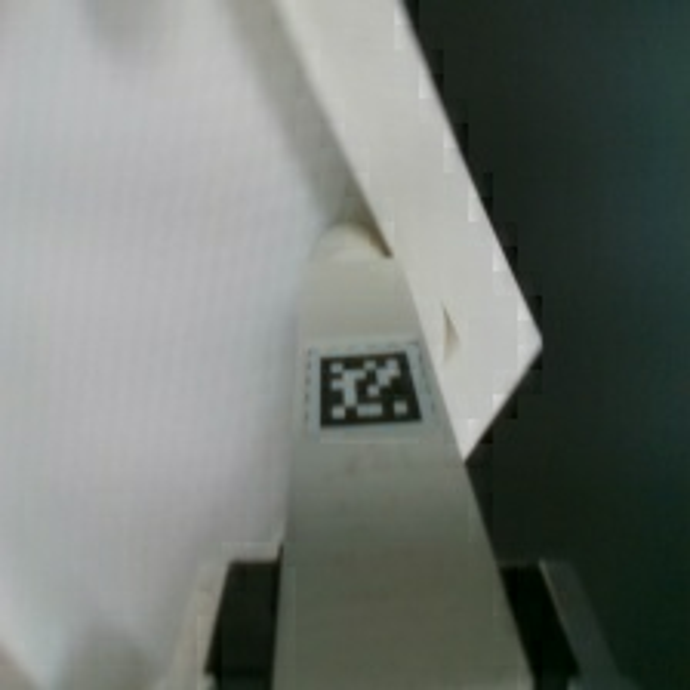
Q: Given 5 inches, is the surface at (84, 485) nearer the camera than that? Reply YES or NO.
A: NO
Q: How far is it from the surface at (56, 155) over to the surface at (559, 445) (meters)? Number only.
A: 0.200
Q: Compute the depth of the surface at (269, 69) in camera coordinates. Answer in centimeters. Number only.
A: 16.8
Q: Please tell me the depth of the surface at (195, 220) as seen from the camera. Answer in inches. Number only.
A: 6.9
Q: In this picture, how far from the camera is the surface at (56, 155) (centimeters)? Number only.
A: 16.7
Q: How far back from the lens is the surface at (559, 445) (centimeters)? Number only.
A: 20.3
